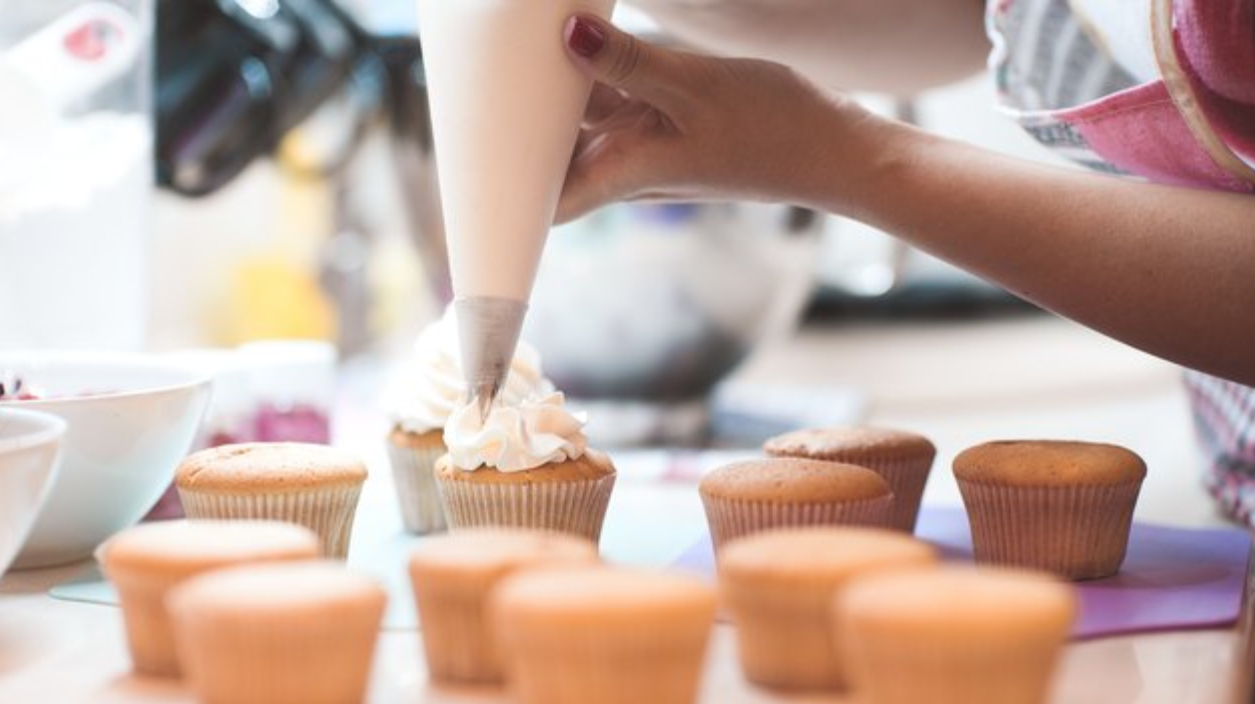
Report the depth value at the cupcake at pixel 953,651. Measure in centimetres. About 67.5 centimetres
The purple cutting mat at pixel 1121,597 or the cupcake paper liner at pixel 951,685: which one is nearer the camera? The cupcake paper liner
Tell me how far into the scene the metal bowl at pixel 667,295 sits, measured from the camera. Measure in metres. About 1.302 metres
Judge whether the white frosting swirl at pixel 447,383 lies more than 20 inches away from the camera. Yes
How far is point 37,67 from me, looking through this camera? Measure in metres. About 0.996 metres
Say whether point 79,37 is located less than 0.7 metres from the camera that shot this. No
